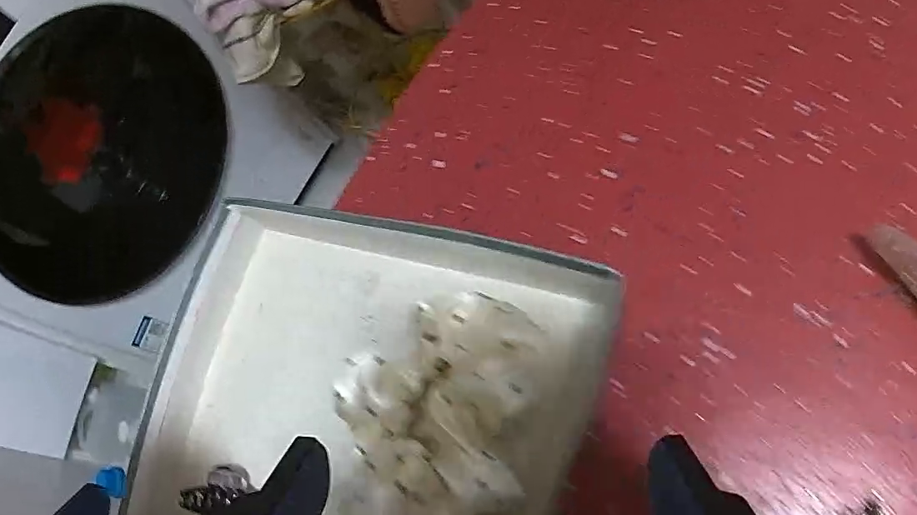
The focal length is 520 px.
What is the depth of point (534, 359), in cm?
18.4
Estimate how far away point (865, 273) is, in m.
0.162
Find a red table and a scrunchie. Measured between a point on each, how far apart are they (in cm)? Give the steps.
Red table: pixel (709, 94), depth: about 20.8 cm
Scrunchie: pixel (443, 402), depth: about 17.5 cm
Gap in the image plane: about 17.9 cm
Depth gap = 20.8 - 17.5 = 3.3 cm
Total distance = sqrt(gap in the image plane^2 + depth gap^2) = sqrt(17.9^2 + 3.3^2) = 18.2 cm
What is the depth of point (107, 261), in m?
0.683
